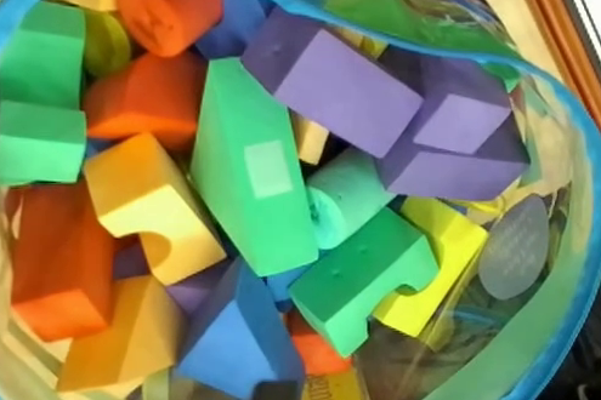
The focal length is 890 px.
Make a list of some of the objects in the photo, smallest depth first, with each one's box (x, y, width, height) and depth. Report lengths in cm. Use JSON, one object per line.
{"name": "purple foam block", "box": [242, 8, 179, 148], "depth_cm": 38.5}
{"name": "orange foam block", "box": [84, 52, 122, 101], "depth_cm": 41.4}
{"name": "purple foam block", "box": [380, 46, 131, 107], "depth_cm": 41.7}
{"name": "yellow foam block", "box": [84, 133, 142, 151], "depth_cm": 41.8}
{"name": "green foam block", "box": [189, 58, 129, 218], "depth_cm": 42.1}
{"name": "orange foam block", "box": [11, 183, 106, 159], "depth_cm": 43.8}
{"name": "purple foam block", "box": [379, 119, 150, 82], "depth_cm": 44.8}
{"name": "yellow foam block", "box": [56, 275, 129, 121], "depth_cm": 45.5}
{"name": "green foam block", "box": [290, 208, 148, 148], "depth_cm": 47.3}
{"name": "yellow foam block", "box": [373, 196, 114, 141], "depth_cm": 49.8}

